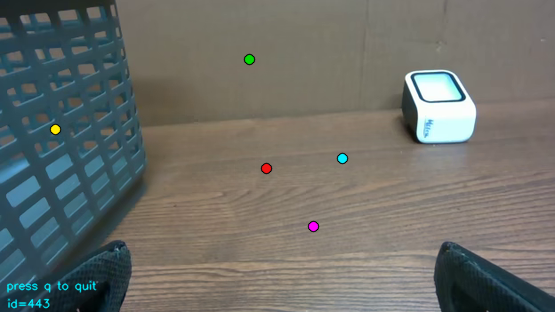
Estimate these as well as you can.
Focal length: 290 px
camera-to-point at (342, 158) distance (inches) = 18
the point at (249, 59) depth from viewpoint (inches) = 23
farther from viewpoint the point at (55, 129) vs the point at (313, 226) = point at (313, 226)
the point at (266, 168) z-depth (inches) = 18
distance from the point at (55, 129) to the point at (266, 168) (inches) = 11
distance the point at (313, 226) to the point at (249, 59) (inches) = 15
